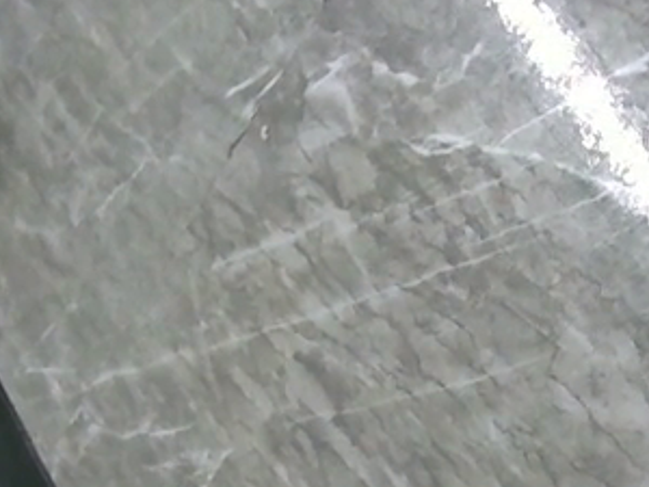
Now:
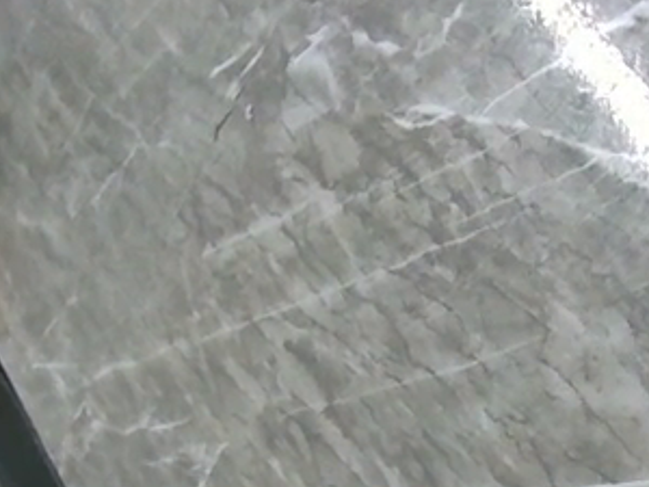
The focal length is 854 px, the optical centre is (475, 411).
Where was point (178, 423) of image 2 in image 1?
[180, 429]
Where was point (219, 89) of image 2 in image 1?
[234, 109]
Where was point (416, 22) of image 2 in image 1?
[436, 56]
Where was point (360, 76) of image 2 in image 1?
[378, 104]
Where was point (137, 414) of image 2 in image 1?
[137, 420]
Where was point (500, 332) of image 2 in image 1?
[511, 349]
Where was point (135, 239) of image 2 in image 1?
[141, 249]
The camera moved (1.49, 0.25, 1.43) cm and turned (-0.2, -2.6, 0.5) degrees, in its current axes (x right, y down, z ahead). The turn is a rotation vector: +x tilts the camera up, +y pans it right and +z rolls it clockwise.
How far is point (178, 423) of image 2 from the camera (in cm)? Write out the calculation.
In image 1: (180, 429)
Lens distortion: small
Without the rotation = (180, 429) rotated by (0.2, 2.6, -0.5) degrees = (223, 428)
Shift in x = 223 - 178 = 45 px
Pixels from centre = 223 - 475 = -252 px
Depth = (focal length · move right - pixels from centre · move ahead) / shift = (854 · 1.49 - (-252) · 1.43) / 45 = (1272.46 - (-360.36)) / 45 = 1632.82 / 45 = 36.3 cm
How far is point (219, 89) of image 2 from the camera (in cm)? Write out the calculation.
In image 1: (234, 109)
Lens distortion: small
Without the rotation = (234, 109) rotated by (0.2, 2.6, -0.5) degrees = (272, 111)
Shift in x = 272 - 219 = 53 px
Pixels from centre = 272 - 475 = -203 px
Depth = (focal length · move right - pixels from centre · move ahead) / shift = (854 · 1.49 - (-203) · 1.43) / 53 = (1272.46 - (-290.29)) / 53 = 1562.75 / 53 = 29.5 cm
